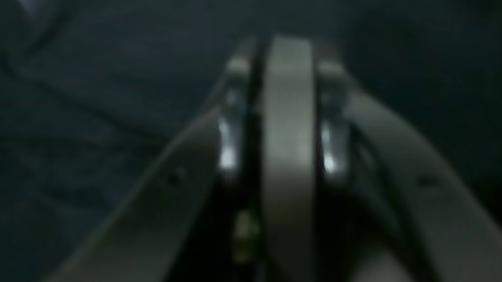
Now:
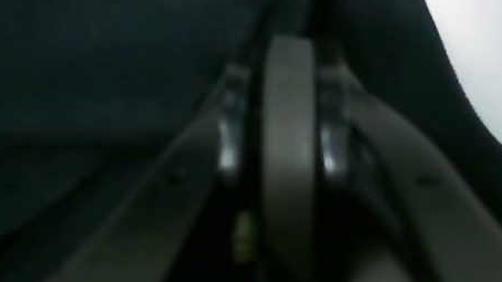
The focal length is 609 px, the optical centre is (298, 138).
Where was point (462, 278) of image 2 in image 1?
on the gripper
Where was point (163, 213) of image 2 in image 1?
on the gripper
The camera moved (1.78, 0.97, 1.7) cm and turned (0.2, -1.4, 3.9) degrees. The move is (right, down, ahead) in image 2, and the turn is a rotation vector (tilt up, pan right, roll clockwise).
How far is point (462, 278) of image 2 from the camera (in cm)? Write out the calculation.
In image 1: it moves with the camera, so can't triangulate
Depth ≈ 6.8 cm
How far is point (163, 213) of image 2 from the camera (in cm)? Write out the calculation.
In image 1: it moves with the camera, so can't triangulate
Depth ≈ 8.0 cm
